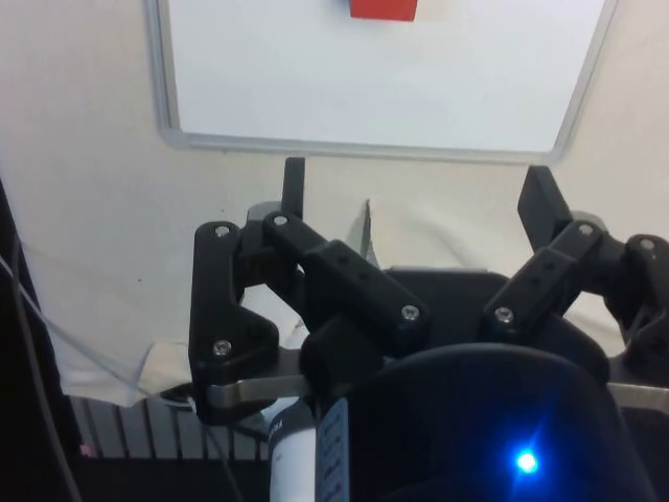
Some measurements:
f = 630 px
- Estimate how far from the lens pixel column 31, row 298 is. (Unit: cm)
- 76.5cm
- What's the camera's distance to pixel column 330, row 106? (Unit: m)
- 0.594m
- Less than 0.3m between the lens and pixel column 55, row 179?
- no
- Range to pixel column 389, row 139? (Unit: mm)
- 619mm
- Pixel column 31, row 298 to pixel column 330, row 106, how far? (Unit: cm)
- 43.9cm
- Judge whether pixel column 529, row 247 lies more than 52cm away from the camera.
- yes
